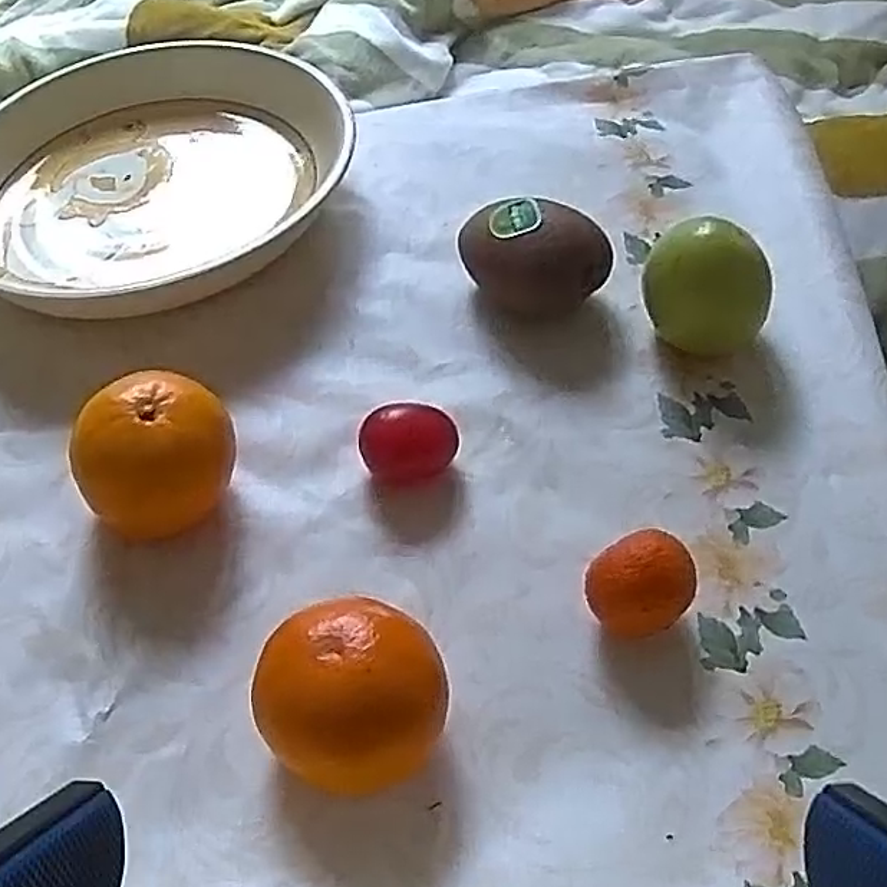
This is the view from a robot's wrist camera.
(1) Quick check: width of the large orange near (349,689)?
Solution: 2.2 inches
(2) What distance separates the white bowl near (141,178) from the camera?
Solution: 18.5 inches
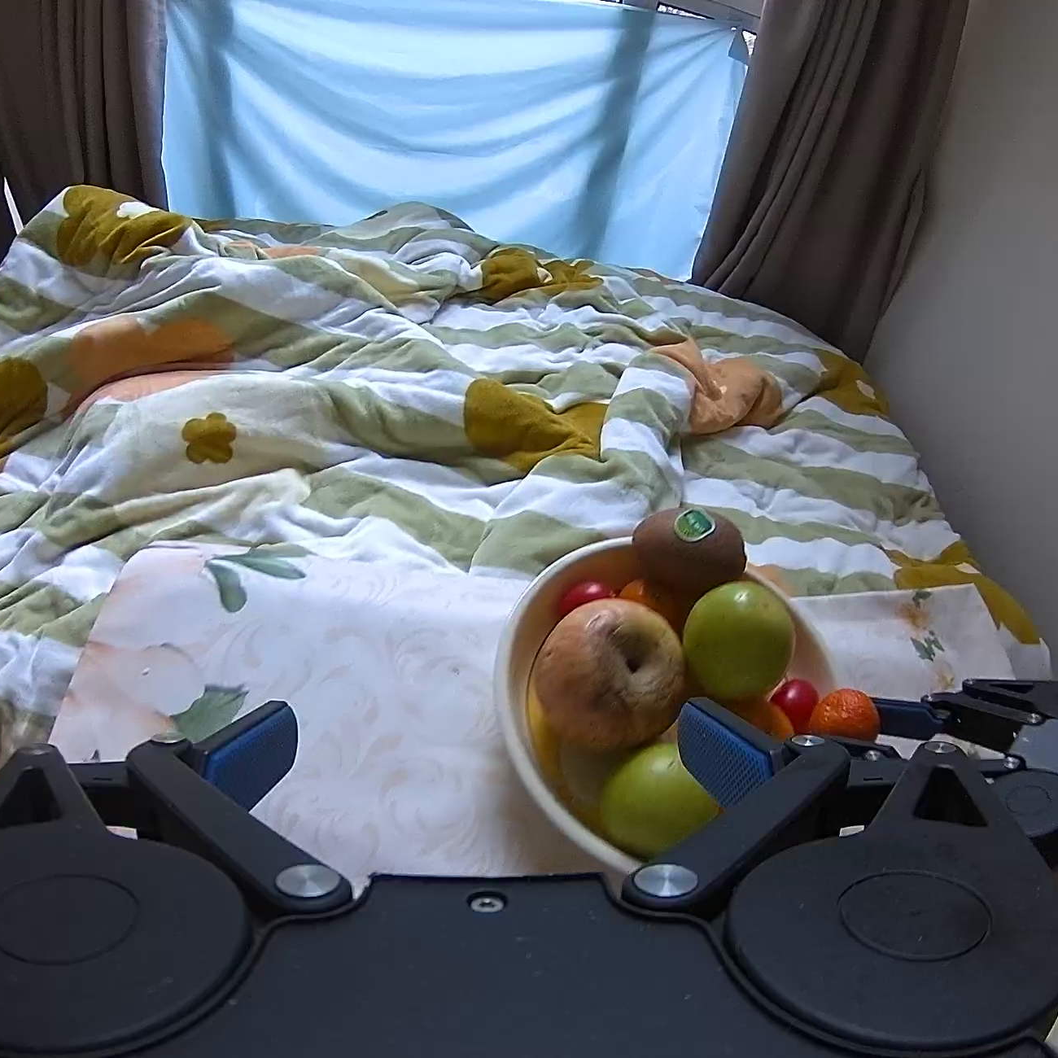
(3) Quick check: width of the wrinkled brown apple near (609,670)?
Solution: 2.6 inches
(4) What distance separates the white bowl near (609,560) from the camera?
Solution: 13.0 inches
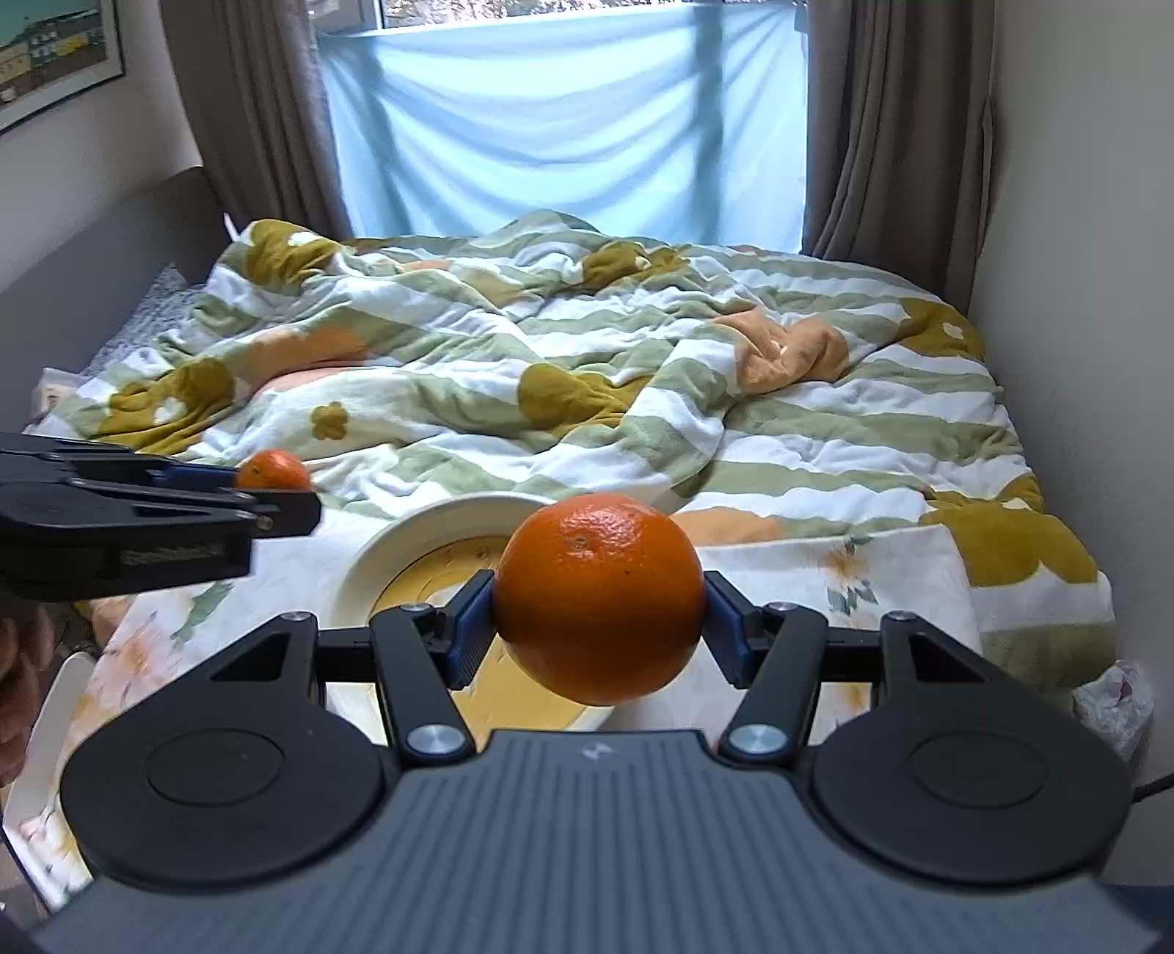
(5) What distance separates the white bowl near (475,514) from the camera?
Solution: 14.4 inches
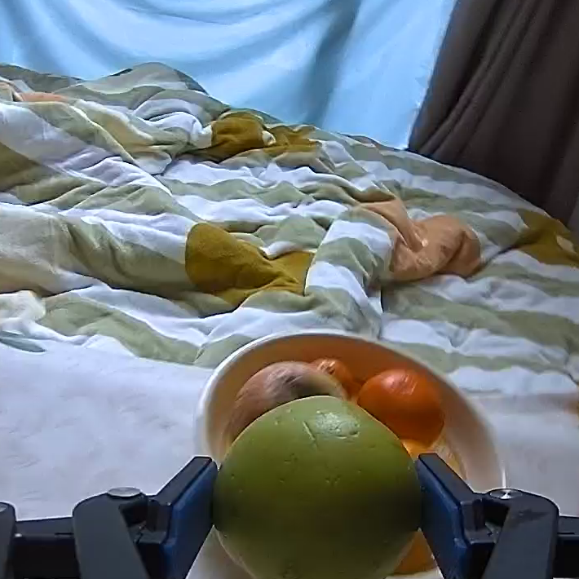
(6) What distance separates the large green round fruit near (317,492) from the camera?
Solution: 4.7 inches
